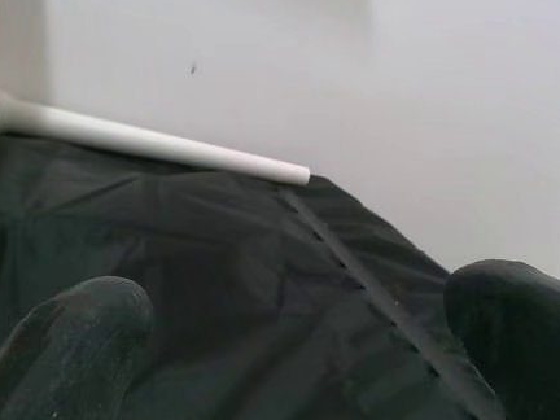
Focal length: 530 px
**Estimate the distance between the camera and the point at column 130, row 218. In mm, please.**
391 mm.

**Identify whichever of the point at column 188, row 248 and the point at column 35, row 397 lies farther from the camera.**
The point at column 188, row 248.

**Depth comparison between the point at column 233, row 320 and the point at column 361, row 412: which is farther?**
The point at column 233, row 320.

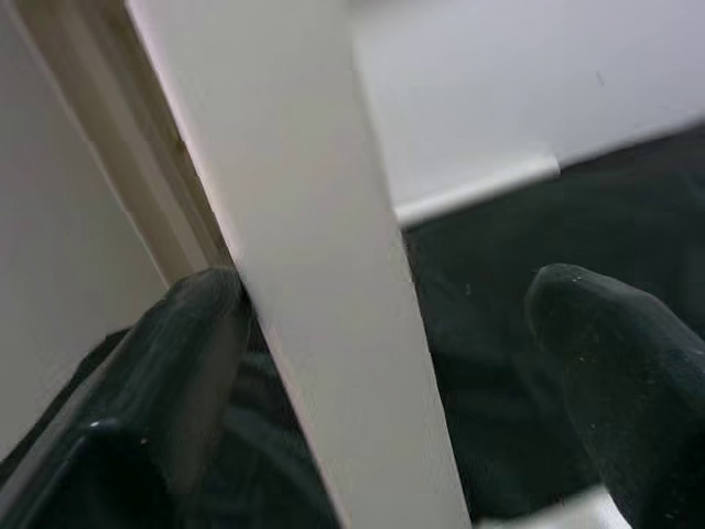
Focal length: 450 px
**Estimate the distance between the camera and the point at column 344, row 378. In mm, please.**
100 mm.

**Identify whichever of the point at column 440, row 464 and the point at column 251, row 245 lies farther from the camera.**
The point at column 440, row 464.

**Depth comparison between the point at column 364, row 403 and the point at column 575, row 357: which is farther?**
The point at column 364, row 403.

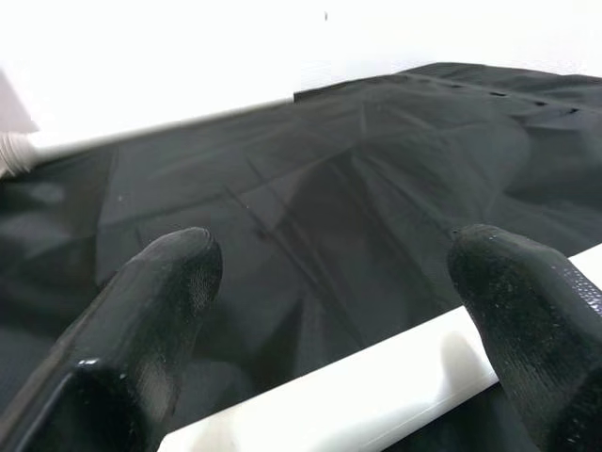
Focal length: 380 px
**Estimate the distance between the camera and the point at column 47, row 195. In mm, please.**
377 mm.

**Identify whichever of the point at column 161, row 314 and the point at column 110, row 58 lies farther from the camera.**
The point at column 110, row 58.

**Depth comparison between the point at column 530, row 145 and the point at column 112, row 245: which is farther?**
The point at column 530, row 145.

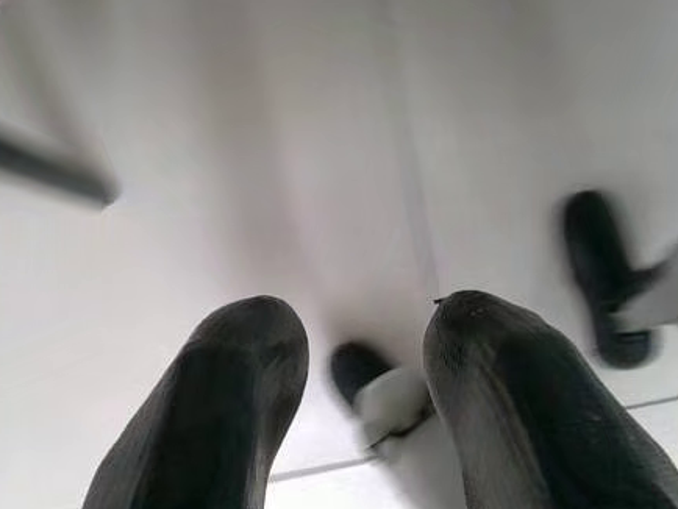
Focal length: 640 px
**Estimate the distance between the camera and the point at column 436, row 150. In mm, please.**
669 mm.

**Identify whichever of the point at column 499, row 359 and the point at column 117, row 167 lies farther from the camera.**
The point at column 117, row 167.

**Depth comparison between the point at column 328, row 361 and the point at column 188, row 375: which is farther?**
The point at column 328, row 361.

